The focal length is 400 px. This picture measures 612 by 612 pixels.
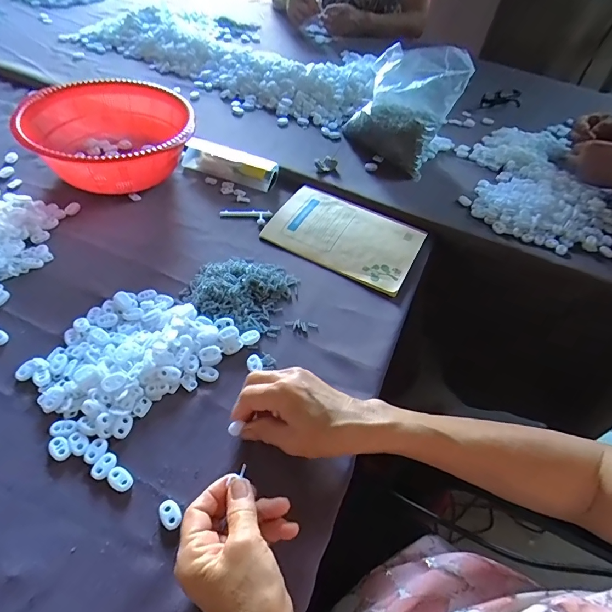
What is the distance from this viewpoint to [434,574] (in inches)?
13.34

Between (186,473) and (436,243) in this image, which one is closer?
(186,473)

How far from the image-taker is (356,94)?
859mm

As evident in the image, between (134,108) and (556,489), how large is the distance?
780 millimetres

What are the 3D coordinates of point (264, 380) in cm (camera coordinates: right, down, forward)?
(-3.8, 6.7, 36.0)

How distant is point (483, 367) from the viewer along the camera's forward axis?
797mm

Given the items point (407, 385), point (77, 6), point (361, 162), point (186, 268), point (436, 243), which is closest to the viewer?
point (186, 268)

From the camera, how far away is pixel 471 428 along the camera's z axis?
0.357 m

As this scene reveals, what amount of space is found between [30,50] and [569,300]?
1216 mm

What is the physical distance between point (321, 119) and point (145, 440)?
2.246 feet

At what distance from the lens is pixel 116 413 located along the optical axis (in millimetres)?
372

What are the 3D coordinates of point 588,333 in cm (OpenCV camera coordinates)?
(46.0, 4.5, 65.2)

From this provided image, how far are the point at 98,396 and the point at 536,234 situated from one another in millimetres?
631

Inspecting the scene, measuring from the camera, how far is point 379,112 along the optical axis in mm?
704

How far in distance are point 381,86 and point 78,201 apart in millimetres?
547

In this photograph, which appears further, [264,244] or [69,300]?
[264,244]

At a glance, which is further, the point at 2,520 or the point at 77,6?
the point at 77,6

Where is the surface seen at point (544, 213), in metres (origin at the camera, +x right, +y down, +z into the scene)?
(0.381, -0.148, 0.638)

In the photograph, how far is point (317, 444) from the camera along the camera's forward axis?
1.082ft

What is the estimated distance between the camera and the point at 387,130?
693 mm

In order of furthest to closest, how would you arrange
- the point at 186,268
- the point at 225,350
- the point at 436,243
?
the point at 436,243 > the point at 186,268 > the point at 225,350

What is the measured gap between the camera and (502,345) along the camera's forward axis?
749 millimetres

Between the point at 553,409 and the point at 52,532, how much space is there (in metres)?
0.824
